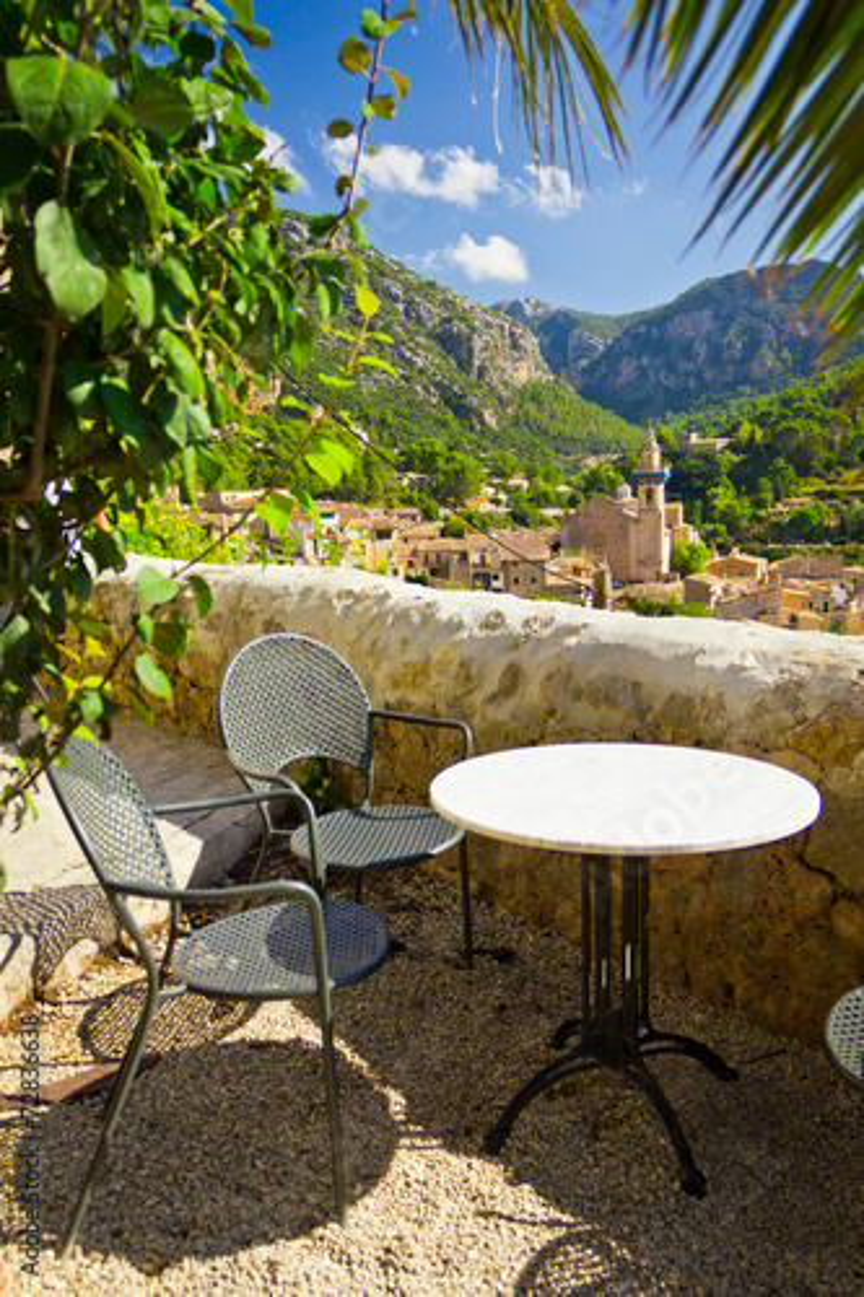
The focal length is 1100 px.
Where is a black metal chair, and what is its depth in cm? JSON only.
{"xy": [216, 948], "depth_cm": 187.4}
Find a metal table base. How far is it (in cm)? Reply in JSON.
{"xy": [616, 1010], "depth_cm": 198.6}
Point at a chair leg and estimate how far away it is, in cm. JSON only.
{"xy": [112, 1116], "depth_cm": 164.3}
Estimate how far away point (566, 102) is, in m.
1.84
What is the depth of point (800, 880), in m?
2.05
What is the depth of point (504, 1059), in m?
2.12
